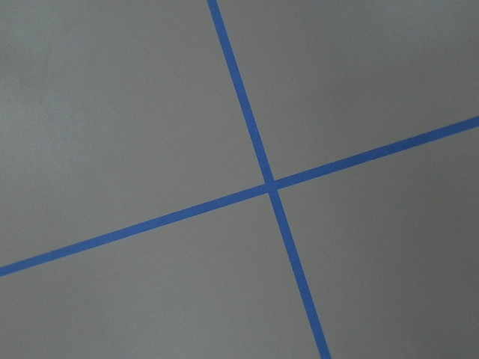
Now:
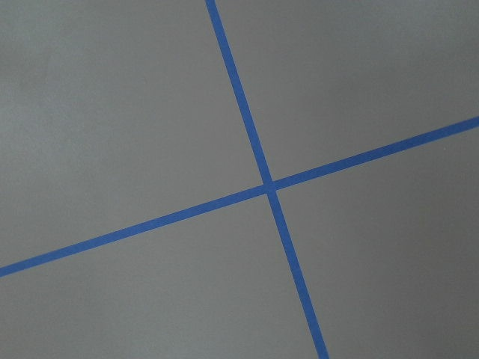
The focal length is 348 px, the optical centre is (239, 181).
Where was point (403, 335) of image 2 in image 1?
[405, 334]
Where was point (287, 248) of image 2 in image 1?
[288, 248]
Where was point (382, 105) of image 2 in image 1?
[384, 104]
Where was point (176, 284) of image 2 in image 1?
[177, 284]
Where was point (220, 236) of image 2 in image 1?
[221, 236]
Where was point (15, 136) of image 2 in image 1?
[15, 135]
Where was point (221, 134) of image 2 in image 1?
[222, 133]
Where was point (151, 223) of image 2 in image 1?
[152, 222]
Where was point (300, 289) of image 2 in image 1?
[301, 288]
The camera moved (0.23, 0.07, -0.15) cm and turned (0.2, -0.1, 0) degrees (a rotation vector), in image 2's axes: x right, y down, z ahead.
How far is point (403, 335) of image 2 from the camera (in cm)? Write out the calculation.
Match in image 1: (405, 334)
Lens distortion: small
Without the rotation = (405, 334) rotated by (-0.2, 0.1, 0) degrees = (406, 336)
Shift in x = 406 - 403 = 3 px, too small to triangulate
Estimated depth ~ 34.7 cm
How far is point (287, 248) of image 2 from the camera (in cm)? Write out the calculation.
Match in image 1: (288, 248)
Lens distortion: small
Without the rotation = (288, 248) rotated by (-0.2, 0.1, 0) degrees = (289, 249)
Shift in x = 289 - 287 = 2 px, too small to triangulate
Estimated depth ~ 36.2 cm
